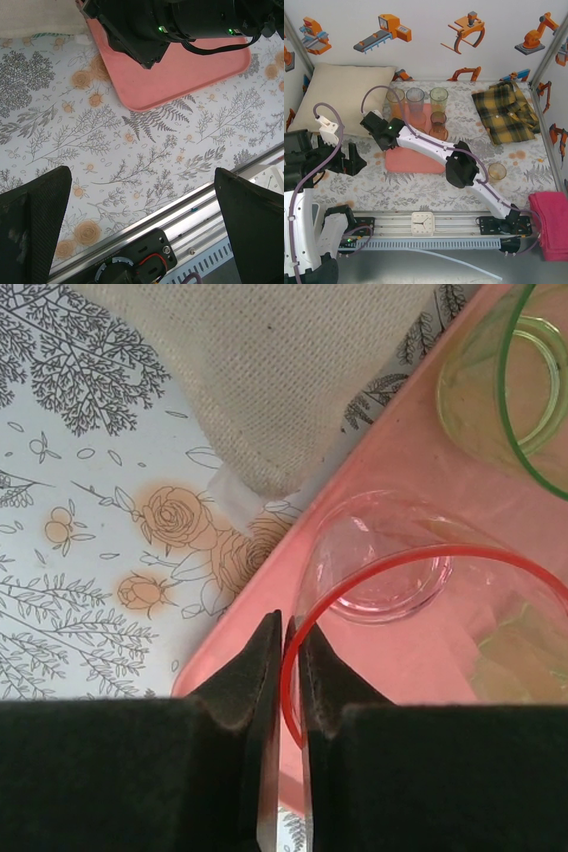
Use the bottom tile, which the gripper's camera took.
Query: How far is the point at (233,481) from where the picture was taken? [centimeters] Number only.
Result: 13.9
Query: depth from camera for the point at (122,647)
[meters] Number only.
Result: 0.223
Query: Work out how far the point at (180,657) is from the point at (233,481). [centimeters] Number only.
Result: 11.6
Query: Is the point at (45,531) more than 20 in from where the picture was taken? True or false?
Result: False
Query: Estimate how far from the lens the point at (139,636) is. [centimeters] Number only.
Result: 22.2
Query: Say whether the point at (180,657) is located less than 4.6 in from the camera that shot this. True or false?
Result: False
